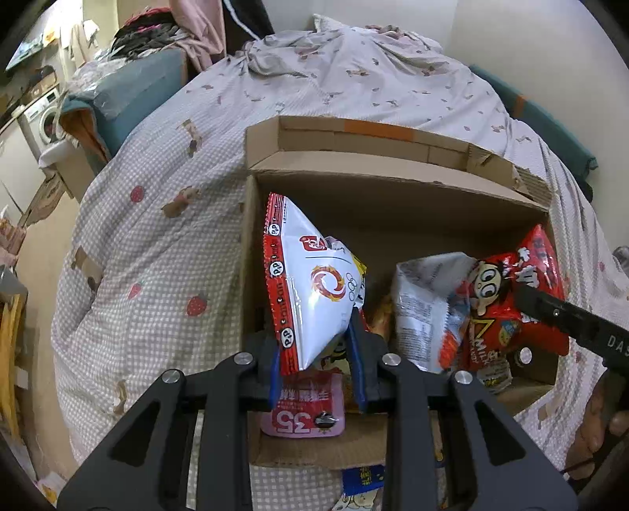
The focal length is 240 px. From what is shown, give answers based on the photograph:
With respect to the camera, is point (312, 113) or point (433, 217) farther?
point (312, 113)

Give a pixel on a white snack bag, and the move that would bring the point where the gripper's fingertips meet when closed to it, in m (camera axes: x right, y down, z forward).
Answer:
[311, 287], offset (-0.002, -0.021, -0.034)

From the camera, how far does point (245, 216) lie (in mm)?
131

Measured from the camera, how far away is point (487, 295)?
0.147m

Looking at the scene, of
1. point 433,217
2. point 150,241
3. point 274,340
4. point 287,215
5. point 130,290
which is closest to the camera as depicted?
point 274,340

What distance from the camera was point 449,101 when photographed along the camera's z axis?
0.637m

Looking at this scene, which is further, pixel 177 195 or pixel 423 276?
pixel 177 195

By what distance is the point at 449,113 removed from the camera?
528mm

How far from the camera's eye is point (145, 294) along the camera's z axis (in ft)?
0.724

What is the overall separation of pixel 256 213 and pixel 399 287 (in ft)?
0.363

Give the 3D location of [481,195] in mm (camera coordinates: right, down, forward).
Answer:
(127, -44, 150)

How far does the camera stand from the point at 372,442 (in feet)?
0.415

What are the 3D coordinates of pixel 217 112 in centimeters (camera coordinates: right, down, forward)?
(-19.5, -27.9, 39.5)

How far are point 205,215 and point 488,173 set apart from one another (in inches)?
14.94

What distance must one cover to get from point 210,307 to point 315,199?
0.498 ft

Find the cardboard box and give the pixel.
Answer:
[354,157]

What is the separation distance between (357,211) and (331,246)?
0.092 metres

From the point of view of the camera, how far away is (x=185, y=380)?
2.67 inches

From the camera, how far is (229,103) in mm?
448
